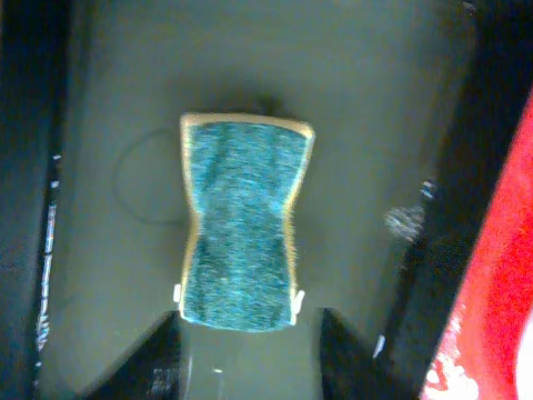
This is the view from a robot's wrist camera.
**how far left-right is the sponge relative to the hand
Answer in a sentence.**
Compared with the fingertips, the sponge sits off to the side by 2mm to the left.

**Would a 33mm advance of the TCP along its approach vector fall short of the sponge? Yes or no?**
Yes

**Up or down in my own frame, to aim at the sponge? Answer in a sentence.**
For the jaws to point directly at the sponge, the camera frame direction is up.

